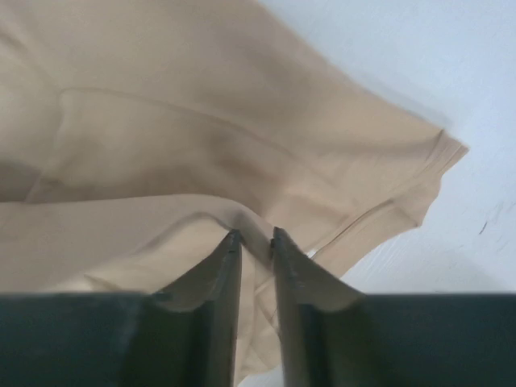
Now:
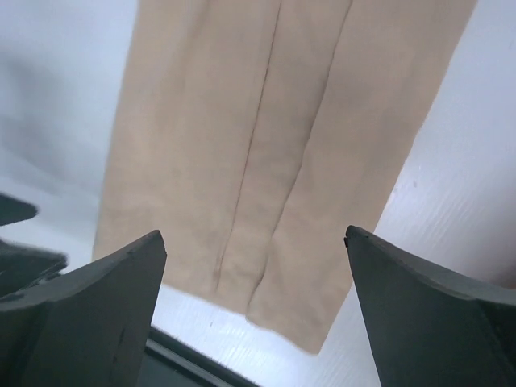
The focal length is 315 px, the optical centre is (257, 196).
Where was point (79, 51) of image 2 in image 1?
out of view
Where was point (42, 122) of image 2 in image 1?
out of view
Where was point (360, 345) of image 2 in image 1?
out of view
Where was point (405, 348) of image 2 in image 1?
on the gripper
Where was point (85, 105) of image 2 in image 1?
out of view
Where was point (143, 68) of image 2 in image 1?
out of view
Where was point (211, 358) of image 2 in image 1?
out of view
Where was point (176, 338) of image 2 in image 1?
out of view
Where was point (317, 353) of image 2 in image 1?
out of view
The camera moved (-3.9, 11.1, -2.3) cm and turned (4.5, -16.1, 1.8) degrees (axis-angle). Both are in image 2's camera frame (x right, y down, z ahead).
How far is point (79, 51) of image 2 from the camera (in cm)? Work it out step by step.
Same point in image 1: out of view, so can't triangulate
Depth ≈ 29.7 cm
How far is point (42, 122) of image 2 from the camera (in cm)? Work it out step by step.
Same point in image 1: out of view, so can't triangulate
Depth ≈ 31.9 cm
